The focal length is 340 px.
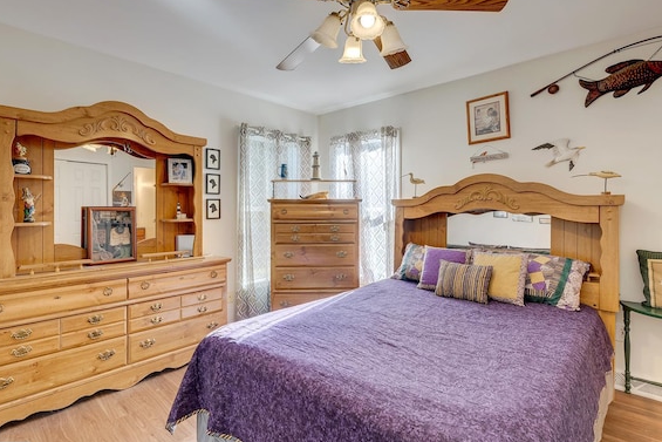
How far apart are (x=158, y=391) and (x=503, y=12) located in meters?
3.53

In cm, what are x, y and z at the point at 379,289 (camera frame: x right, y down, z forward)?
(38, 54, 273)

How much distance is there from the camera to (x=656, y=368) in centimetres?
243

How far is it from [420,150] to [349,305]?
77.6 inches

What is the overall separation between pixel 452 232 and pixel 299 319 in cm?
184

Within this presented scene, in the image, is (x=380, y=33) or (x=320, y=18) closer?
(x=380, y=33)

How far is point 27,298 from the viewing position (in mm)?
2061

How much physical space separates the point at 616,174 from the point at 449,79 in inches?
62.6

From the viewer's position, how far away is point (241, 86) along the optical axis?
3505 millimetres

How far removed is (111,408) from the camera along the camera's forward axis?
2.26 m

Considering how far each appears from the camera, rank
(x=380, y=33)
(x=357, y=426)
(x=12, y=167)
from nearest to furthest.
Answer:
(x=357, y=426) < (x=380, y=33) < (x=12, y=167)

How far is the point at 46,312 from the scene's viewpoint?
83.7 inches

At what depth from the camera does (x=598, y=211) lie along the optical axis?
2427mm

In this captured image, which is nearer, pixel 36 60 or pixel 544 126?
pixel 36 60

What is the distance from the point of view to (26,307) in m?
2.06

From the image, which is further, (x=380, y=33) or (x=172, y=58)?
(x=172, y=58)

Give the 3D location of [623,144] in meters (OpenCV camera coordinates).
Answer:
(2.13, -0.56, 2.50)

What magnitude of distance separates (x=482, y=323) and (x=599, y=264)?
120 centimetres

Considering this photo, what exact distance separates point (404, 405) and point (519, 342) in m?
0.87

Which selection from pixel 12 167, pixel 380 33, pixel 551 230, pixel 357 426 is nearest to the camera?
pixel 357 426

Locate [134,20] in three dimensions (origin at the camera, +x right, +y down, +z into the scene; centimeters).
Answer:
(-131, -134, 222)

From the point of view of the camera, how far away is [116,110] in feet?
8.32

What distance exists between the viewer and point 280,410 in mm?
1372
